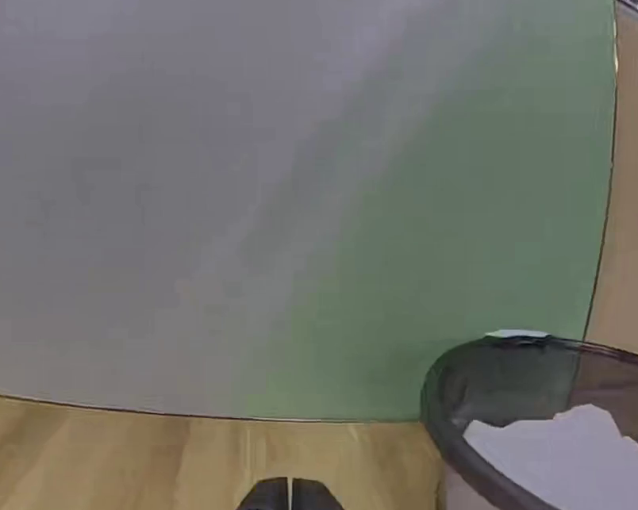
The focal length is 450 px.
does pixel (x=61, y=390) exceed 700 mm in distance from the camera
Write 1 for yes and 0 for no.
0

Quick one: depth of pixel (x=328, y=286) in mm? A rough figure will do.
approx. 533 mm

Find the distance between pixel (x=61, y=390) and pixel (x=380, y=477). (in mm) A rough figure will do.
approx. 414 mm

